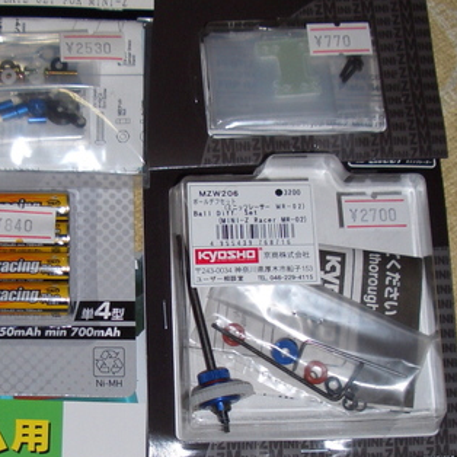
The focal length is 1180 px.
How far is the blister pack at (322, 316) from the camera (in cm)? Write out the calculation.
Edge pixels: (307, 155), (306, 441)
Physical span ≈ 9.4 cm
Span in the image = √((307 − 306)² + (441 − 155)²) = 286 px
Depth = focal length × physical span ÷ span in the image = 1180 × 9.4 ÷ 286 = 38.8 cm
